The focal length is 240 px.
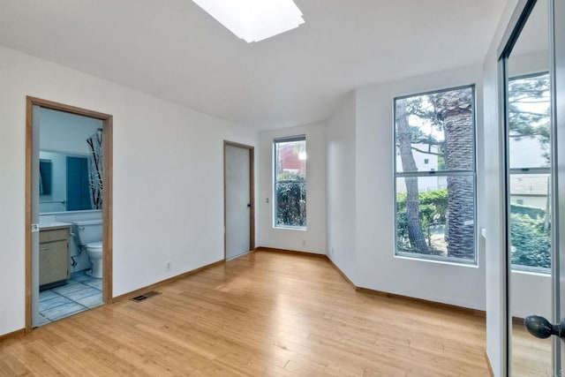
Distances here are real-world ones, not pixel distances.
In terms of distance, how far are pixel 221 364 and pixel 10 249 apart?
2.13 meters

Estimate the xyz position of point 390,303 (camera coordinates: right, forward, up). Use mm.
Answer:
(1252, 2805, -1329)

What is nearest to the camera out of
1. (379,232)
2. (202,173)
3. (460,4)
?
(460,4)

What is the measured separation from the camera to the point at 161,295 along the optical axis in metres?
3.08

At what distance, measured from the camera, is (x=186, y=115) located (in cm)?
380

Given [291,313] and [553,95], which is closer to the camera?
[553,95]

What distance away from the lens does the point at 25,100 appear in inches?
88.6

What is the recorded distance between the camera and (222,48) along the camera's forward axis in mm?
2172

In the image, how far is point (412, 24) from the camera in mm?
1871

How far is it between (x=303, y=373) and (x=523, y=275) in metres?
1.47

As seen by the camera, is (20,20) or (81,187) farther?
(81,187)

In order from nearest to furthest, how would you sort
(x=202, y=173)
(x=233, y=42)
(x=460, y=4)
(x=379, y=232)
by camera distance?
(x=460, y=4) < (x=233, y=42) < (x=379, y=232) < (x=202, y=173)

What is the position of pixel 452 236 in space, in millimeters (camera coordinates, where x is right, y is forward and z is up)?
(1883, 2684, -528)

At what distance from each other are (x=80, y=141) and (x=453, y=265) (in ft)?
18.8

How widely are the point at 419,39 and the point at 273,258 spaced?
13.0ft

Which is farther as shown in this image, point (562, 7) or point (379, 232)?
point (379, 232)

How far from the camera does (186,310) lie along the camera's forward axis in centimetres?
268

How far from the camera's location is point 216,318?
2.50m

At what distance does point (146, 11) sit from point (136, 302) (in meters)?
2.95

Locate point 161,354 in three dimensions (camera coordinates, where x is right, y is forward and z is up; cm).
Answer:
(-97, 194, -133)

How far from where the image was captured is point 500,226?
1.47 m

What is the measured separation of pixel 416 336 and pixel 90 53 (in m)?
3.93

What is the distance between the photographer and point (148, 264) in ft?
10.7
